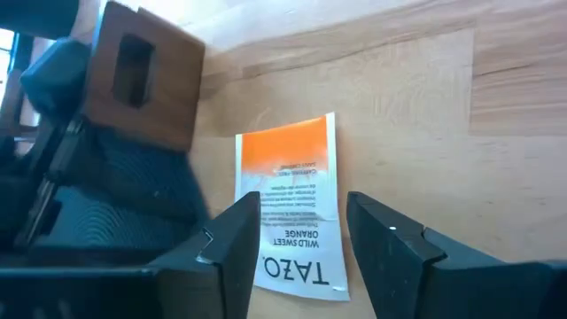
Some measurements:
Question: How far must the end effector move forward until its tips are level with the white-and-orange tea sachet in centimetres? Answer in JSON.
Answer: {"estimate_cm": 3}

